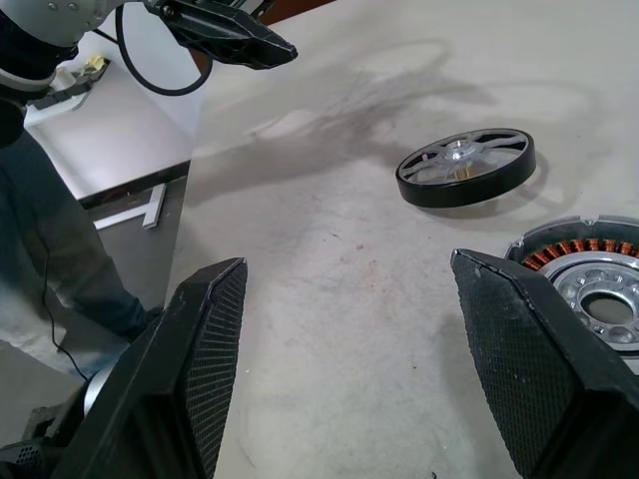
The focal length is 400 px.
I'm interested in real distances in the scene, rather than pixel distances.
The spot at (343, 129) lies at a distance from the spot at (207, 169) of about 133 millimetres.
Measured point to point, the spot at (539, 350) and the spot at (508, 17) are 454 millimetres apart.
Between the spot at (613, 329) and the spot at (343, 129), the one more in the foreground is the spot at (613, 329).
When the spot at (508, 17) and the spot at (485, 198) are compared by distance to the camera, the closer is the spot at (485, 198).
